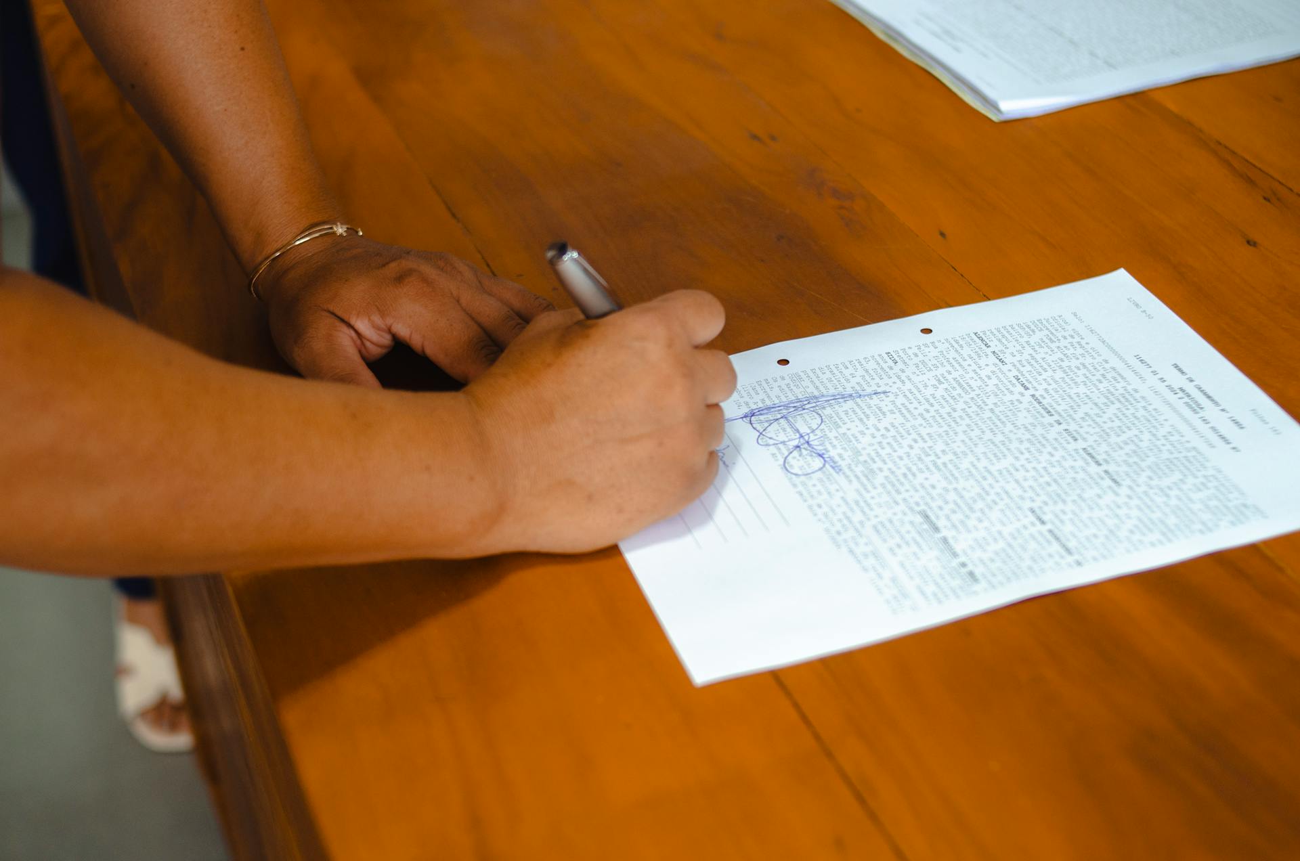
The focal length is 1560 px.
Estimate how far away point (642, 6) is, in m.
1.12
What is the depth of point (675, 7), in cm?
111.5
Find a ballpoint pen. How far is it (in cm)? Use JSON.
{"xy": [581, 281], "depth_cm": 72.4}
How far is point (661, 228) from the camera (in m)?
0.89
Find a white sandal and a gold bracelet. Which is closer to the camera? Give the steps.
White sandal: pixel (147, 686), depth ≈ 142.7 cm
Gold bracelet: pixel (298, 241), depth ≈ 82.9 cm
Depths: 82.9 < 142.7
Answer: gold bracelet
